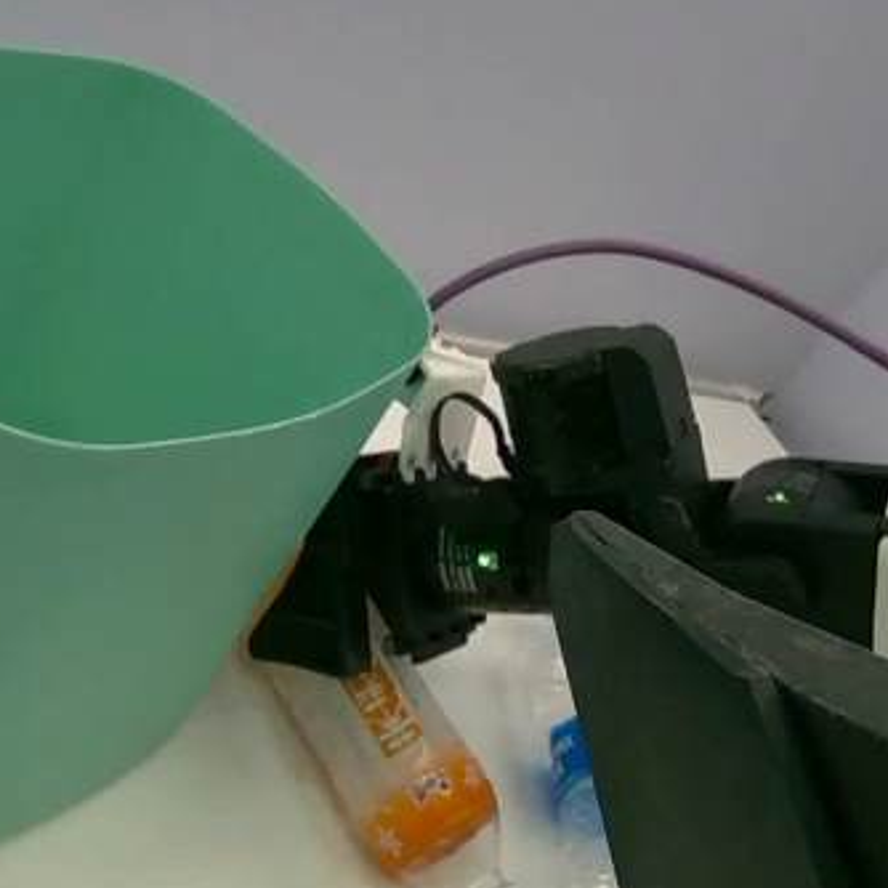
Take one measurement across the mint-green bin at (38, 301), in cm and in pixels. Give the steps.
Actual size ~ 30.8 cm
Edges: (77, 59), (77, 798)
Size in the image = 798 - 59 = 739 px
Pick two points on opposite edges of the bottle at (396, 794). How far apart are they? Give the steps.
Actual size ~ 6.6 cm
Edges: (348, 822), (471, 753)
Size in the image = sqrt((471 - 348)**2 + (822 - 753)**2) = 141 px
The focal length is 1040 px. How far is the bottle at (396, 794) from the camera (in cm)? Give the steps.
Depth = focal length * actual size / size in the image = 1040 * 6.6 / 141 = 48.7 cm
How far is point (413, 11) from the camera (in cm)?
70.4
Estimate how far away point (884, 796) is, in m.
0.07
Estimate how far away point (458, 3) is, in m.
0.71
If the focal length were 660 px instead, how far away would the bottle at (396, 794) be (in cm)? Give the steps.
Depth = focal length * actual size / size in the image = 660 * 6.6 / 141 = 30.9 cm
